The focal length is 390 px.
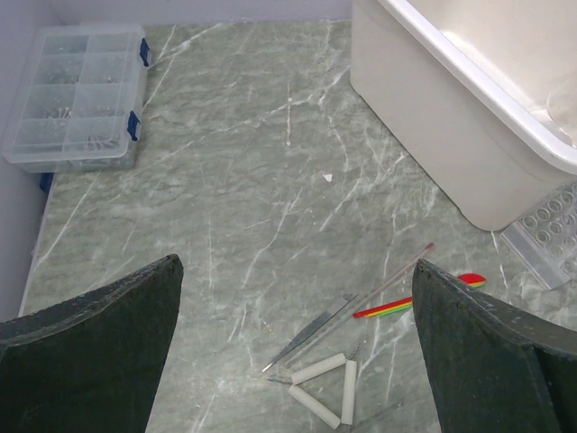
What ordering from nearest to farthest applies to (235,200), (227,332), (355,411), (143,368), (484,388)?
(484,388)
(143,368)
(355,411)
(227,332)
(235,200)

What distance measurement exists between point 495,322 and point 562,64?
495mm

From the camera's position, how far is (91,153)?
446mm

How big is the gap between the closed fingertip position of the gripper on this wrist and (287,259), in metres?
0.274

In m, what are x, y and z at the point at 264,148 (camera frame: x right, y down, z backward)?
(-0.029, -0.084, -0.483)

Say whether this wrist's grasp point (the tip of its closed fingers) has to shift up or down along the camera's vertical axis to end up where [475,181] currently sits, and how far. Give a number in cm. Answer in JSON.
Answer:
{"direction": "up", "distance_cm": 5.3}

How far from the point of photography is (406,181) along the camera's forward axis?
0.454 m

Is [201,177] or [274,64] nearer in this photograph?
[201,177]

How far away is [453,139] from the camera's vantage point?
37.1 cm

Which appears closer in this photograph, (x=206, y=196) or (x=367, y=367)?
(x=367, y=367)

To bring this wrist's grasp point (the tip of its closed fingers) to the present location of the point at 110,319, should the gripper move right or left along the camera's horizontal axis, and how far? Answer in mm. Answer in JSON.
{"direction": "left", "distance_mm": 47}

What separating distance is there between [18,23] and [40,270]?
0.989 ft

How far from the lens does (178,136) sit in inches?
19.56

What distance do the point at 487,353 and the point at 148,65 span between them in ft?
1.786

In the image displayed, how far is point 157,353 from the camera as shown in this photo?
128mm

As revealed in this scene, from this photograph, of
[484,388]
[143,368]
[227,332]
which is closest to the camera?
[484,388]

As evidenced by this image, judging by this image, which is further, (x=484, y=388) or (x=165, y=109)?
(x=165, y=109)

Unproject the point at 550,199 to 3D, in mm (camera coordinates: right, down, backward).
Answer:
(299, -19, -424)

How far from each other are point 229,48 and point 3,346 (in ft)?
1.821

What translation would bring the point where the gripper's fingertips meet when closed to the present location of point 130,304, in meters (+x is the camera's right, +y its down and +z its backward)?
(-0.046, 0.006, 0.041)

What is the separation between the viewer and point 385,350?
37.7cm

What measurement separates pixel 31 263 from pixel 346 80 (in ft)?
1.440

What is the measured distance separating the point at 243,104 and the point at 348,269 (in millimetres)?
257

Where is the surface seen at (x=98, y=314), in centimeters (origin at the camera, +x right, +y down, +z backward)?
(-4.4, 2.3, -9.3)

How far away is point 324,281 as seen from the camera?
0.410 metres

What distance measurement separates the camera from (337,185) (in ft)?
1.499

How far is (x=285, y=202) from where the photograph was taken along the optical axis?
0.451m
